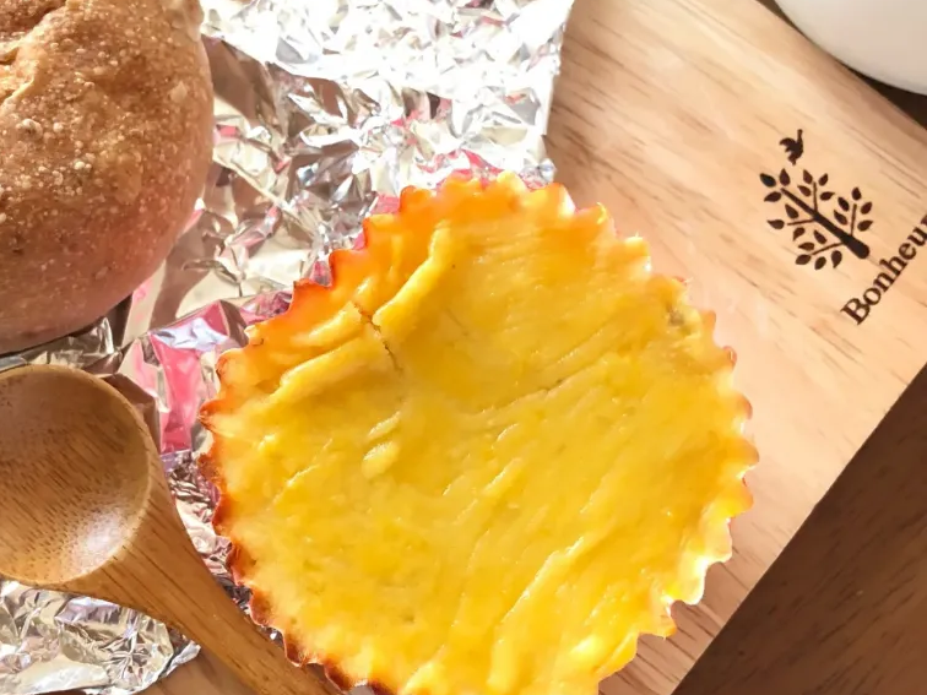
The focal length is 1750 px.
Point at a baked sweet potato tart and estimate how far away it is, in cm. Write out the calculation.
Location: (478, 456)
Edges: (321, 662), (645, 245)
Span in pixels = √((645 − 321)² + (662 − 245)²) = 528 px
Real span ≈ 8.9 cm
Depth = focal length × real span / span in pixels = 1750 × 8.9 / 528 = 29.5 cm
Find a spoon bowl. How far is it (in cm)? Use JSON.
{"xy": [39, 482], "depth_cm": 30.9}
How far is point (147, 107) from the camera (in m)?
0.297
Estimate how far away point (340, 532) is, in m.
0.293
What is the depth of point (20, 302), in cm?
29.5
